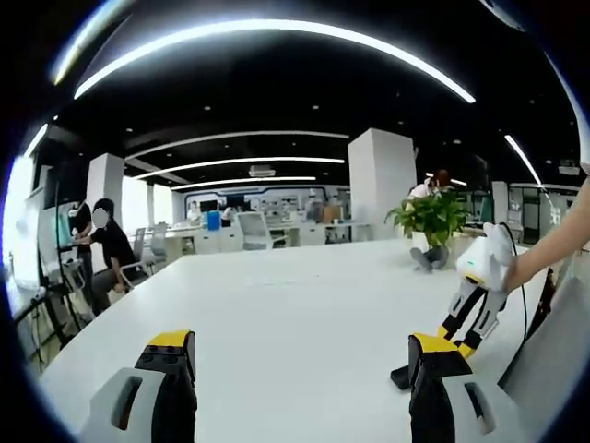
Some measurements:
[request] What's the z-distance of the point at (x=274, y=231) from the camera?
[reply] 10.5 feet
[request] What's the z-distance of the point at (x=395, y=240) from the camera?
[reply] 4.2 feet
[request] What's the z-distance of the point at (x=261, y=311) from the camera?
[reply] 1.4 feet
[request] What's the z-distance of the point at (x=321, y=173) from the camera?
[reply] 16.9 feet
